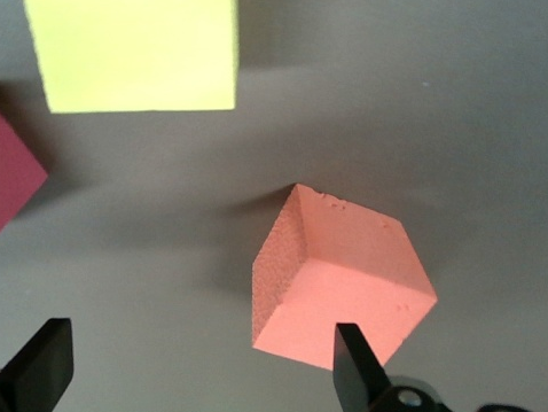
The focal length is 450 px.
| the pink block seen at (336, 261)_width | 0.09m |
| the pink block seen at (336, 261) camera distance | 0.18m |
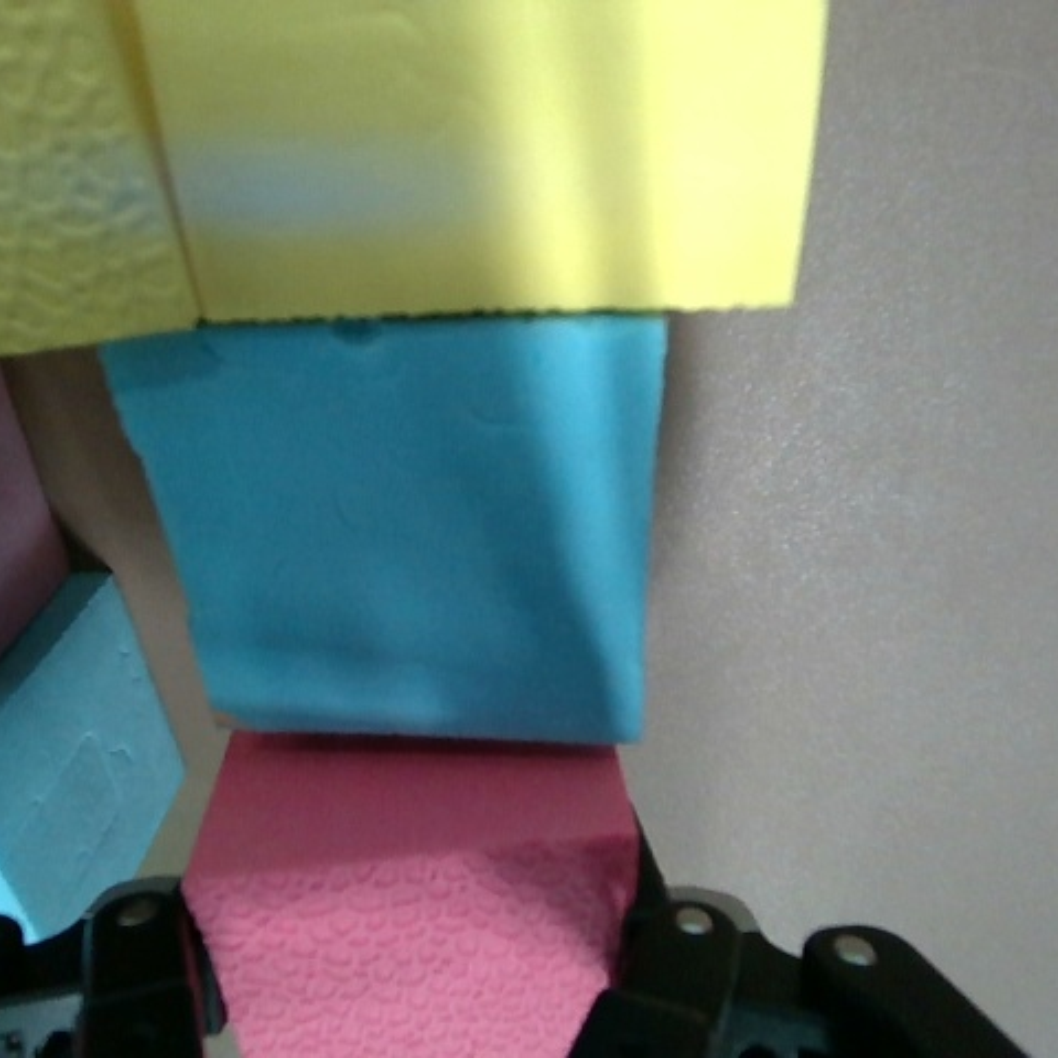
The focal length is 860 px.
| the blue block seen at (404, 505)_width | 0.06m |
| the blue block seen at (404, 505) camera distance | 0.10m |
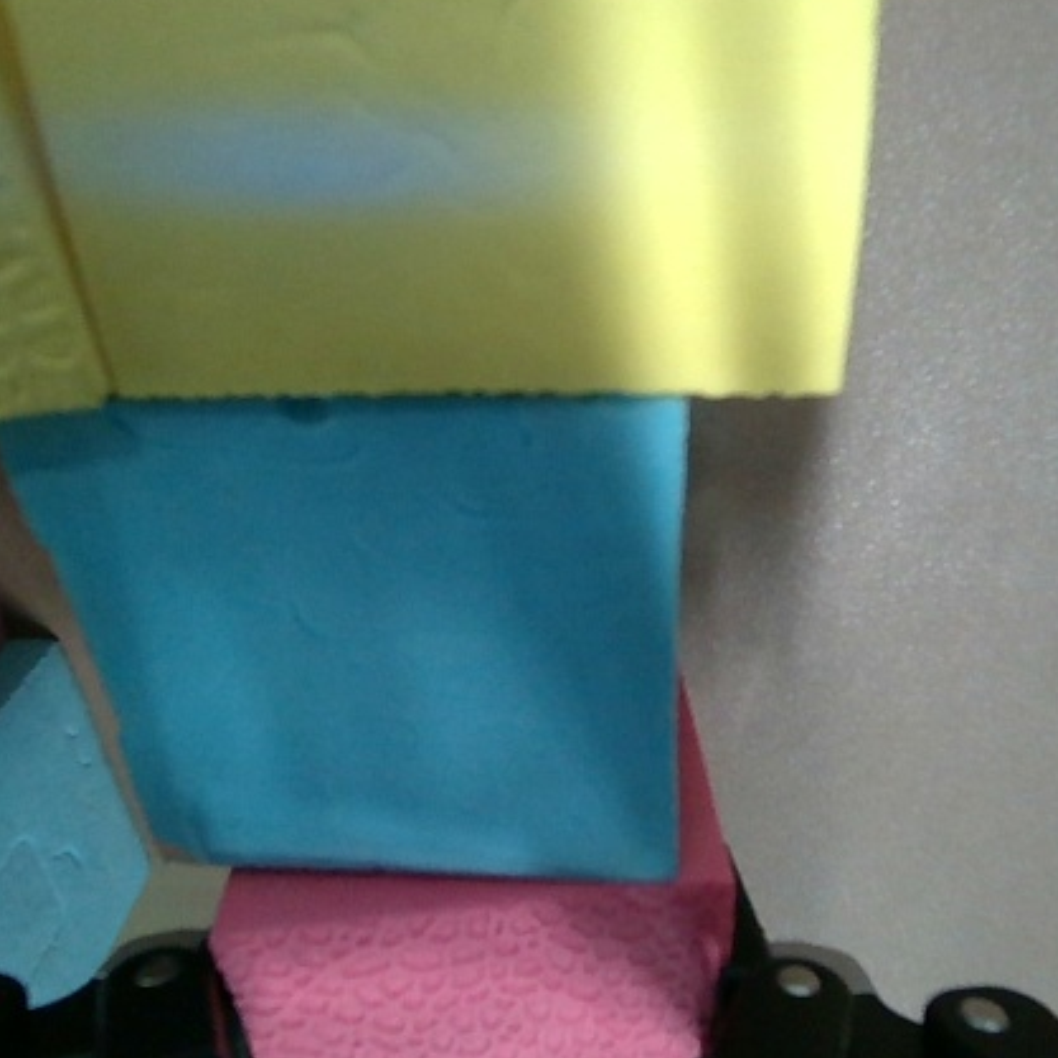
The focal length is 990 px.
| the blue block seen at (381, 620) camera distance | 0.09m |
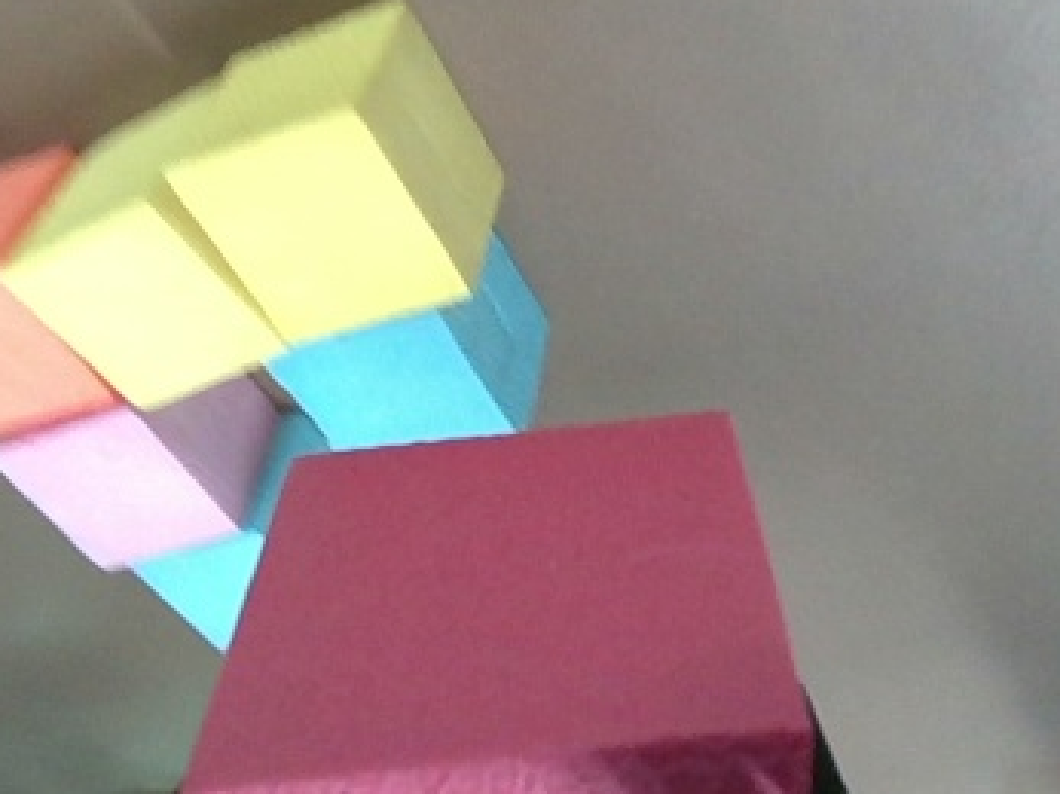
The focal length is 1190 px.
| the yellow block seen at (343, 190) camera distance | 0.30m |
